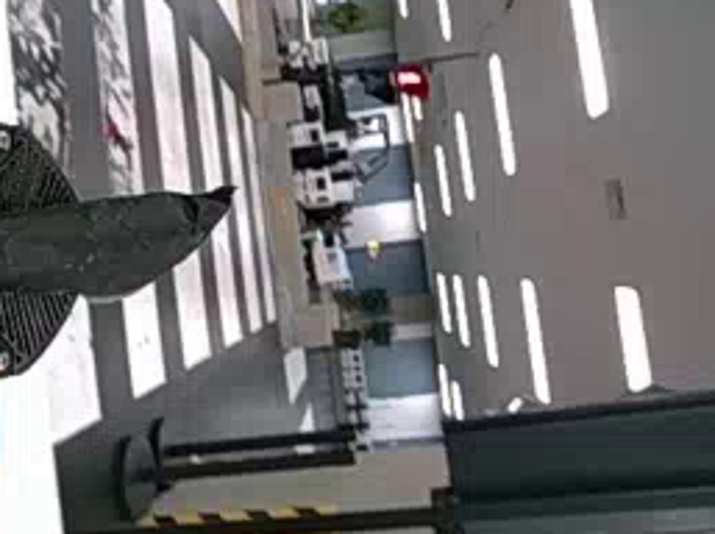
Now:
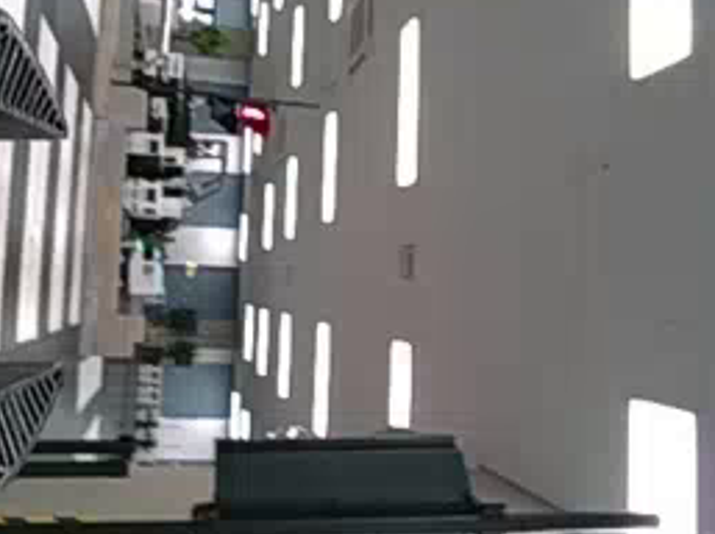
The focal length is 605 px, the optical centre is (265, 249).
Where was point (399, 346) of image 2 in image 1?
[623, 294]
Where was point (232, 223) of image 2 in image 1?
[406, 195]
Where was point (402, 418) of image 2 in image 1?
[642, 374]
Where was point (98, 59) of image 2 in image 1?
[247, 64]
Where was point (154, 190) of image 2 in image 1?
[322, 178]
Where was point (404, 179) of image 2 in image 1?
[595, 108]
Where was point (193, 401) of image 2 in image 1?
[398, 379]
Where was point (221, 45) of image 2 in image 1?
[360, 18]
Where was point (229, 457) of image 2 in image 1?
[460, 438]
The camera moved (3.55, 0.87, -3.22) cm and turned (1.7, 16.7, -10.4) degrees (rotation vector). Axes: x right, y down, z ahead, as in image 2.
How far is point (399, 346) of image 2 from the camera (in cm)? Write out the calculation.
In image 1: (623, 294)
Lens distortion: small
Without the rotation = (623, 294) rotated by (-1.7, -16.7, 10.4) degrees = (403, 348)
Disparity in x = 403 - 399 = 4 px, too small to triangulate
Depth ≈ 439.6 cm
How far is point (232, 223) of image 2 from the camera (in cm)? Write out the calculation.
In image 1: (406, 195)
Lens distortion: small
Without the rotation = (406, 195) rotated by (-1.7, -16.7, 10.4) degrees = (234, 224)
Disparity in x = 234 - 232 = 2 px, too small to triangulate
Depth ≈ 1020.7 cm
